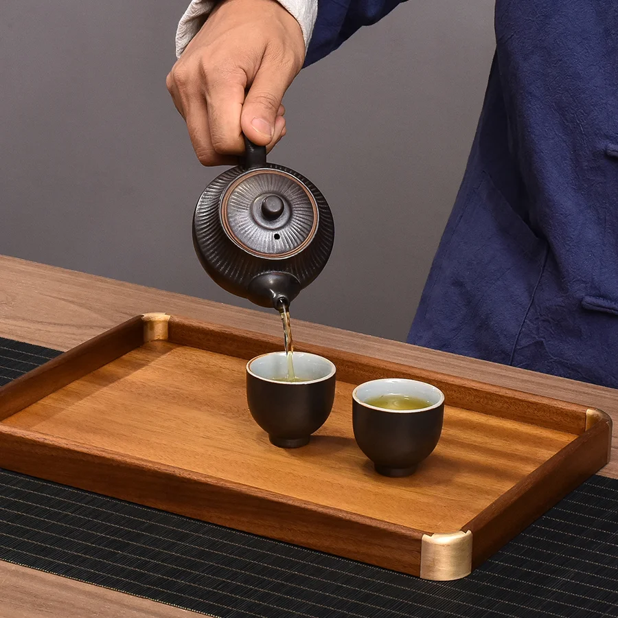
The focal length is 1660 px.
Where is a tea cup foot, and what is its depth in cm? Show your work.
Location: (395, 471)
Edges: (375, 470), (415, 471)
Span in the image = sqrt((415 - 375)^2 + (471 - 470)^2) = 40 px
Real span: about 2.7 cm
Distance from the camera = focal length * real span / span in the image = 1660 * 2.7 / 40 = 112.0 cm
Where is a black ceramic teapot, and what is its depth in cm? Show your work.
Location: (263, 231)
Edges: (245, 137), (286, 305)
Span in the image = sqrt((286 - 245)^2 + (305 - 137)^2) = 173 px
Real span: about 12.7 cm
Distance from the camera = focal length * real span / span in the image = 1660 * 12.7 / 173 = 121.9 cm
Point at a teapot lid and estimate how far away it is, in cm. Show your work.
Location: (269, 213)
Edges: (222, 194), (315, 231)
Span in the image = sqrt((315 - 222)^2 + (231 - 194)^2) = 100 px
Real span: about 7.4 cm
Distance from the camera = focal length * real span / span in the image = 1660 * 7.4 / 100 = 122.8 cm
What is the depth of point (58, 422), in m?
1.204
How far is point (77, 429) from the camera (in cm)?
119.1
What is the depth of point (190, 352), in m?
1.341
